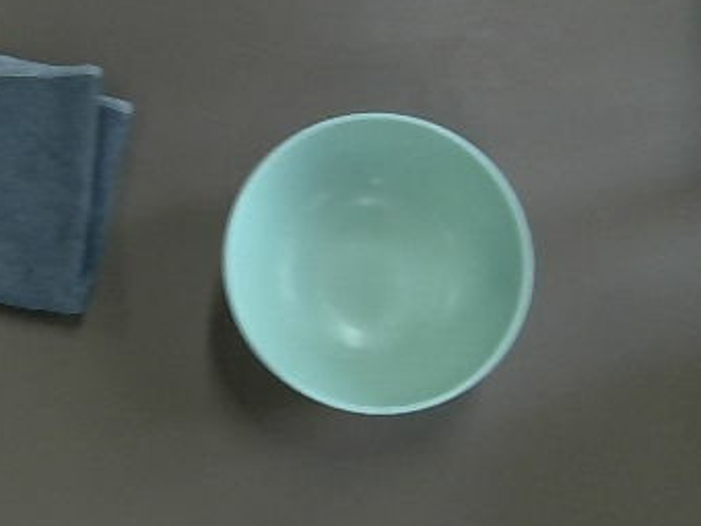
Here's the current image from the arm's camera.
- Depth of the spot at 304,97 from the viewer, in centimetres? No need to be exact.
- Estimated at 49 centimetres.
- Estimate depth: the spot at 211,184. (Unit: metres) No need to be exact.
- Roughly 0.49 metres.
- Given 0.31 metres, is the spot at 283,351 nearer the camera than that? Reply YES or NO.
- NO
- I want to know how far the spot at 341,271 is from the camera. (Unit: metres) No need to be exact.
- The spot at 341,271 sits about 0.48 metres away.
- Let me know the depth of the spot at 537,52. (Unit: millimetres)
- The spot at 537,52 sits about 504 millimetres away.
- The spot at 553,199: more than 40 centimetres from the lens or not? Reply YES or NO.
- YES
